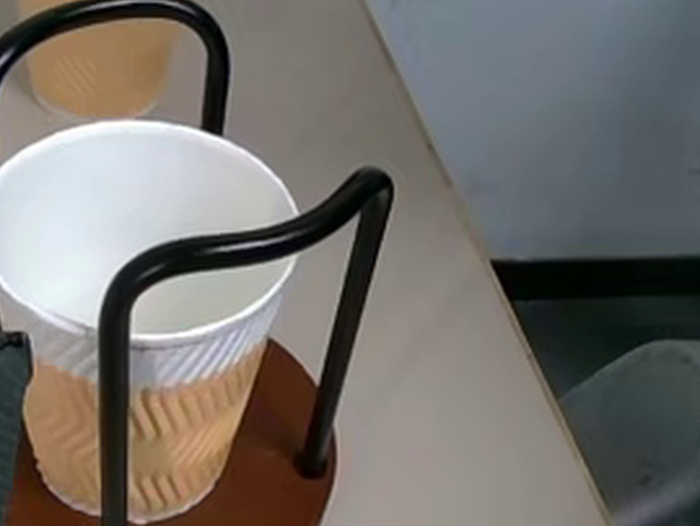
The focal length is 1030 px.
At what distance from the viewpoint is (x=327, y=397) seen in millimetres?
271

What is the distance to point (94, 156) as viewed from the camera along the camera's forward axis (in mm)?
266

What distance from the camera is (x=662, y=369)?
51.0cm

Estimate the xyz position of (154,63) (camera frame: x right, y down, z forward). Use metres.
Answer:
(-0.079, -0.080, 0.408)

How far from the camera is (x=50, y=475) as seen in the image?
26.9 cm

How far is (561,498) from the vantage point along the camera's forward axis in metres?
0.313

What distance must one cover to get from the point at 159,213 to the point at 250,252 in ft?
0.279

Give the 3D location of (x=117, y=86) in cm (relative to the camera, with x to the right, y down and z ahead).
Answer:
(-9.3, -7.1, 40.4)

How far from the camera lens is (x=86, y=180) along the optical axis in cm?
26.8

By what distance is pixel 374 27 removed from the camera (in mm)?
498

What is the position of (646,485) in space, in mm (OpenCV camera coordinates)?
(140, 106, 497)

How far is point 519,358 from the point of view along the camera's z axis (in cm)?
35.3

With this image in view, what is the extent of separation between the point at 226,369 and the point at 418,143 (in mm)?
220

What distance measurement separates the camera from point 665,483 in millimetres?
491
